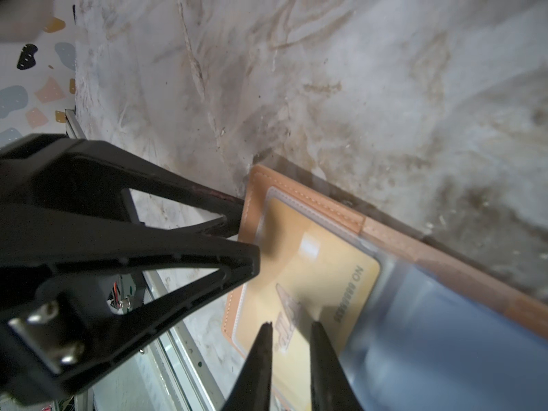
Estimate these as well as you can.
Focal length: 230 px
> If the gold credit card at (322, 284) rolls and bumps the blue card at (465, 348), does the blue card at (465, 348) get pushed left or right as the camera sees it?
right
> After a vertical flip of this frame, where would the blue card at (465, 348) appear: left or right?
right
